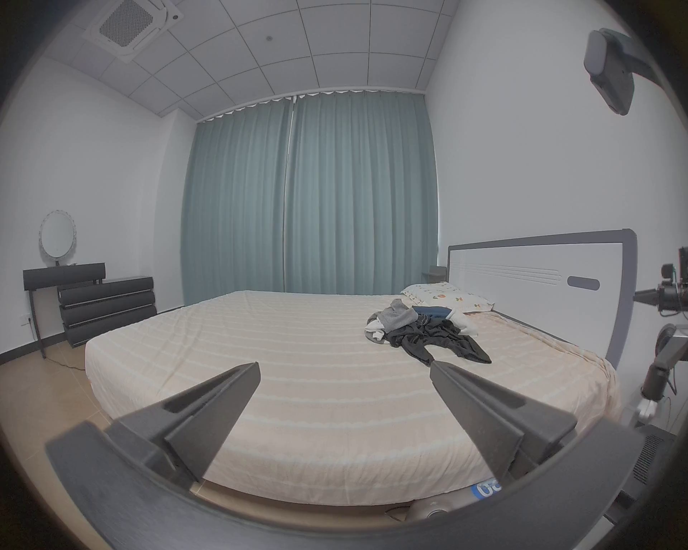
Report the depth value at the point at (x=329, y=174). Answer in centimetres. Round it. Looks like 190 cm.
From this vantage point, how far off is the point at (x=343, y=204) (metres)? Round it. Close to 1.92 m.
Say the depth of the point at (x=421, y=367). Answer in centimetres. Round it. Depth: 52 cm.
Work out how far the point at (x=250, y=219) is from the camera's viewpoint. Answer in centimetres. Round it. It's 201 cm away.
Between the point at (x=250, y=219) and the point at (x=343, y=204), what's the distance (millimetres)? It comes to 1108 mm.
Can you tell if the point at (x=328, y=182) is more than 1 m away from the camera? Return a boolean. True
